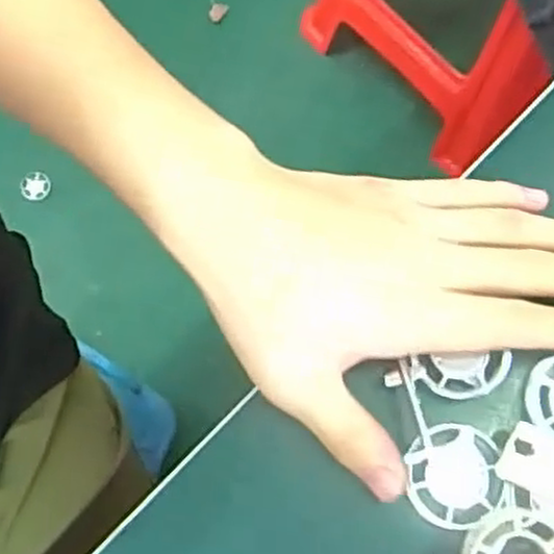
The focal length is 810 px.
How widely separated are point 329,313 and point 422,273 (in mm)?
40

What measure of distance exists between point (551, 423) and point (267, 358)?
116mm

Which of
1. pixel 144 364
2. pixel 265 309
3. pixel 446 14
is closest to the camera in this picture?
pixel 265 309

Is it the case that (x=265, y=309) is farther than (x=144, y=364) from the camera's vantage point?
No

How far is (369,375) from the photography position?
337 millimetres

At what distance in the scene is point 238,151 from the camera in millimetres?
326

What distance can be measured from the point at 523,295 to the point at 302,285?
0.086 meters

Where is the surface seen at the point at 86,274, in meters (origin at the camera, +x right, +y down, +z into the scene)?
(-0.272, -0.004, 1.153)

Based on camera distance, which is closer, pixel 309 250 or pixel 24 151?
pixel 309 250

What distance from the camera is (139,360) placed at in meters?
1.123

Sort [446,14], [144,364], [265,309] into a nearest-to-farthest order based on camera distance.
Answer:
[265,309], [144,364], [446,14]

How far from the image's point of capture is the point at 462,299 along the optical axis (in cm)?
31.7

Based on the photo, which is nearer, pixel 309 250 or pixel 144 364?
pixel 309 250

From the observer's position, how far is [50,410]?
1.479 feet

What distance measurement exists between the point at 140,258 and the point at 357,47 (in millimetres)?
449

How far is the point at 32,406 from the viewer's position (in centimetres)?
44.2

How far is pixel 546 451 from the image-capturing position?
1.026 feet

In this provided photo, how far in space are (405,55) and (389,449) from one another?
89.9cm

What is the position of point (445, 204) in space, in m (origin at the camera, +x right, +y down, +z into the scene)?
(0.069, -0.030, 0.341)

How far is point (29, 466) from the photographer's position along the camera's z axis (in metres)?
0.432

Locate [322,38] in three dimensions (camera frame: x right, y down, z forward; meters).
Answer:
(0.068, -0.360, 1.236)

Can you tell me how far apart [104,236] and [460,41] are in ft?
2.102

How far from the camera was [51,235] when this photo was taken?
1.163m
